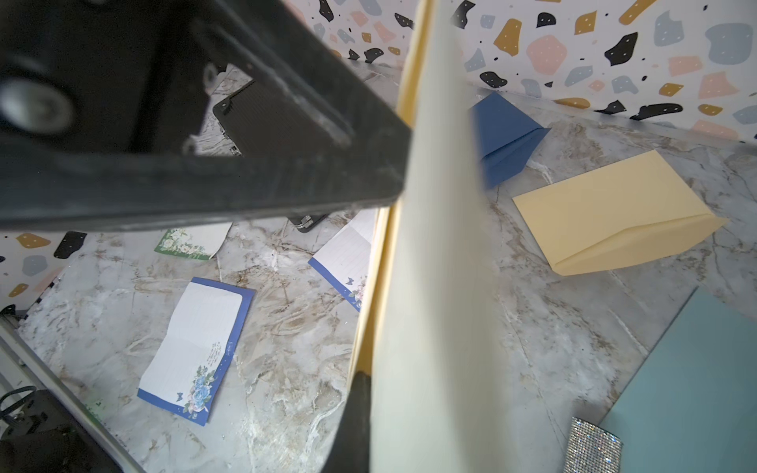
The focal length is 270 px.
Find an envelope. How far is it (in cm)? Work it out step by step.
Location: (621, 215)
Edges: (605, 166), (639, 263)
Apparent size = √((639 - 605)² + (263 - 166)²) = 103 px
Actual size ≈ 14.5 cm
Depth = focal length · actual size / apparent size = 270 · 14.5 / 103 = 38.0 cm
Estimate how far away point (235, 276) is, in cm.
42.2
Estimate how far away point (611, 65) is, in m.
0.391
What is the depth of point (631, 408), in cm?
28.6
